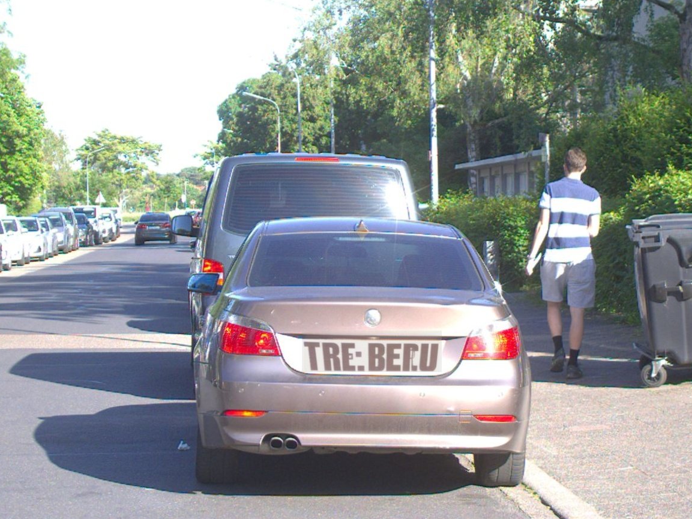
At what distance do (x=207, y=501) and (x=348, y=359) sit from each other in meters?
1.05

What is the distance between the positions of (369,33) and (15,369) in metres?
54.6

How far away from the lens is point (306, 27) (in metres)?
72.2

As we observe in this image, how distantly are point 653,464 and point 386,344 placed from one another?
8.08ft

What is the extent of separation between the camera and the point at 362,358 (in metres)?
10.5

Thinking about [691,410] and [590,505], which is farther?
[691,410]

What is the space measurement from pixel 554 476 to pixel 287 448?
202cm

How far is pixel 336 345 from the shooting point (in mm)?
10149

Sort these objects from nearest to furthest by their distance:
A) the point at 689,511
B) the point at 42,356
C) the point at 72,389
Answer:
the point at 689,511 < the point at 72,389 < the point at 42,356

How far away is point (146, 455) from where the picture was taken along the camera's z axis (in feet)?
42.1

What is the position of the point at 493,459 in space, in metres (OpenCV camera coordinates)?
(0.81, 1.10, 11.37)

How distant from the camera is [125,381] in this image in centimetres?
1798

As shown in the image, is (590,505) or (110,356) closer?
(590,505)

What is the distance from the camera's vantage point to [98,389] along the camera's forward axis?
17.3 metres

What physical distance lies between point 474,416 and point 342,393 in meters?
0.67

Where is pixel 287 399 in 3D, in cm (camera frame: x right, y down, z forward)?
(-29, 70, 1031)

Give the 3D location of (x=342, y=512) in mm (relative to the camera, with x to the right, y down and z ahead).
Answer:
(-14, 1259, 10294)

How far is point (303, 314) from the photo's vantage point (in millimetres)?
10355

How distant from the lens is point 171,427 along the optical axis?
564 inches

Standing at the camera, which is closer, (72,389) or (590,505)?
(590,505)

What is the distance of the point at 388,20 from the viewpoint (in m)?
75.9

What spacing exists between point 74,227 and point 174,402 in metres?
58.4

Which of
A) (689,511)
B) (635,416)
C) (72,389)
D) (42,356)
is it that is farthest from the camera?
(42,356)
